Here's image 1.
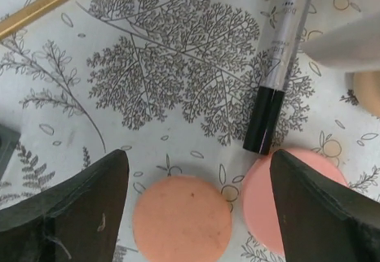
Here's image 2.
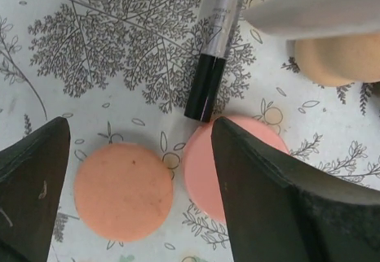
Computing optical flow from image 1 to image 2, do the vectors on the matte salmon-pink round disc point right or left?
left
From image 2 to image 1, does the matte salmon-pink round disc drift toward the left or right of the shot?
right
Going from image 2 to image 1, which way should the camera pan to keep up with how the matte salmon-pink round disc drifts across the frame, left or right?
right
